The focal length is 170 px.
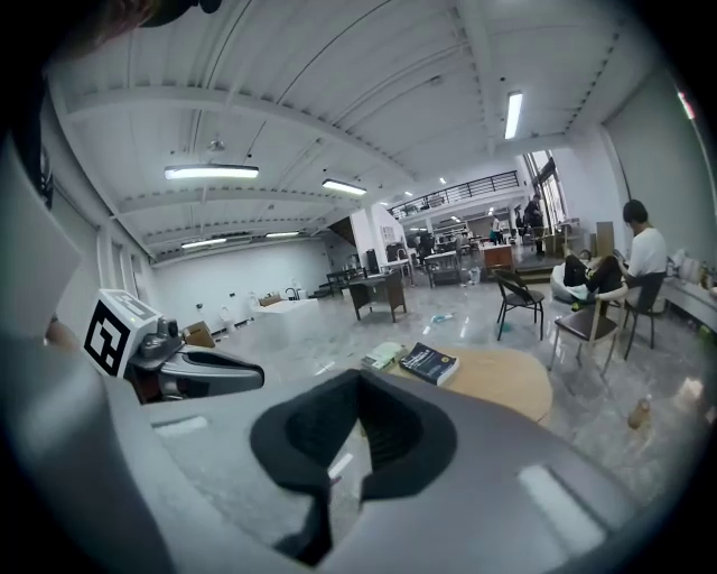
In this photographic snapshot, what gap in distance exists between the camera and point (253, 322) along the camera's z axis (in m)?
4.995

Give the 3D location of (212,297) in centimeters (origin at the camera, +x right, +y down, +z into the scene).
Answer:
(-453.9, 34.5, 423.1)

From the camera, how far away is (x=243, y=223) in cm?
395.0

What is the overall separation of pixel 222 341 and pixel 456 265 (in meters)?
6.224

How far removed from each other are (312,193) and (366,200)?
1.721 meters

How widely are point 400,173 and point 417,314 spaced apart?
2924mm

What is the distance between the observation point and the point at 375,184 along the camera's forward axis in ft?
12.933

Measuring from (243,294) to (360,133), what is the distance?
213.75 inches

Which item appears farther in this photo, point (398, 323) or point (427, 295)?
point (427, 295)

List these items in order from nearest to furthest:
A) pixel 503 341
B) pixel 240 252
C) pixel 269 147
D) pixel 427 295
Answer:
pixel 503 341 → pixel 269 147 → pixel 427 295 → pixel 240 252

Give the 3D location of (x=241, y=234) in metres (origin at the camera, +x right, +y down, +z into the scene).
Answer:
(-3.608, -1.572, 4.427)

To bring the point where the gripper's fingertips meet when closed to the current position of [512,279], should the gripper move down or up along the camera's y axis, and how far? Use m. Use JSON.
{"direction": "up", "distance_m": 0.125}

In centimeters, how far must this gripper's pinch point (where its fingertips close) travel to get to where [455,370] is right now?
84.5

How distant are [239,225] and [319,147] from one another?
10.591 feet

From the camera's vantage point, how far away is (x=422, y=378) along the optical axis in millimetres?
720

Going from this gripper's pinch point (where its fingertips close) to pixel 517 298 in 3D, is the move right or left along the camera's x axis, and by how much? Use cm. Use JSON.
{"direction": "right", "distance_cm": 157.0}

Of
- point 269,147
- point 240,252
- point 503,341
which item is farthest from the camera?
point 240,252

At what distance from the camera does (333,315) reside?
3746mm

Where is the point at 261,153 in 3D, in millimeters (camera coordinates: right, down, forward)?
(-1379, -1873, 1809)

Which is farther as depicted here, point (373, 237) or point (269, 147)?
point (373, 237)

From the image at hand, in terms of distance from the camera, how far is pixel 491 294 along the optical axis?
8.488 ft

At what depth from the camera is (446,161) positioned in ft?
10.337

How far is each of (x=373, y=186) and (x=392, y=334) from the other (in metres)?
3.743

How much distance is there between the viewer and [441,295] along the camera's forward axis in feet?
10.694

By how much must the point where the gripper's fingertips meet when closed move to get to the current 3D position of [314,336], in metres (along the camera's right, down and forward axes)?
(-0.779, 0.818, 2.691)

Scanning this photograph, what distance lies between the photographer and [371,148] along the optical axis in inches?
93.24
